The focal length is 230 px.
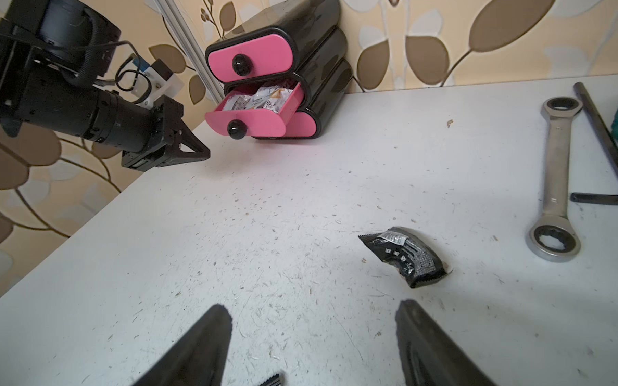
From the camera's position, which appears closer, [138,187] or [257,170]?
[257,170]

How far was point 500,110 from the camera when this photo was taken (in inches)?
13.37

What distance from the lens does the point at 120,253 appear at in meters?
0.416

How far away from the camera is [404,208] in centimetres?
28.6

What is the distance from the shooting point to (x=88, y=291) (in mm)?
375

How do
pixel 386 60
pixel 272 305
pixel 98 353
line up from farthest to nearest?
pixel 386 60 → pixel 98 353 → pixel 272 305

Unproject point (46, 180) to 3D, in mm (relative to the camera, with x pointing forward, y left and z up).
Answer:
(512, 589, 26)

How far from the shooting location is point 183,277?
329 mm

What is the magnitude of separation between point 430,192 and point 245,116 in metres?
0.312

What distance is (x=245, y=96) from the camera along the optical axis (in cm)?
44.7

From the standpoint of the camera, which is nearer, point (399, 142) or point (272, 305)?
point (272, 305)

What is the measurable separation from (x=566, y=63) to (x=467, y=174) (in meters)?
0.236

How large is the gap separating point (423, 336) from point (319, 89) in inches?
16.29

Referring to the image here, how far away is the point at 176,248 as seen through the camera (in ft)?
1.225

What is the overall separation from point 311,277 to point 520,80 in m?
0.436

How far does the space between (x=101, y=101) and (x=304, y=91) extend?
0.902ft

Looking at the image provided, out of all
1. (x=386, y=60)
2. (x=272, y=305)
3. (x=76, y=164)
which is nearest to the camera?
(x=272, y=305)

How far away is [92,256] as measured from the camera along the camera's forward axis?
1.433ft

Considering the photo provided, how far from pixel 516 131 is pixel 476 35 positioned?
16.6cm

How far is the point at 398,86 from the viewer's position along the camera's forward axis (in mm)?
476

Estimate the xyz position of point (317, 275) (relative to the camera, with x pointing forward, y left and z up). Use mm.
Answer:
(266, -10, -88)

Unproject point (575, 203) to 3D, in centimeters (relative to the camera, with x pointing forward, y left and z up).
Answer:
(22.6, -26.2, -1.0)

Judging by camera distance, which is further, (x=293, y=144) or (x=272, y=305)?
(x=293, y=144)
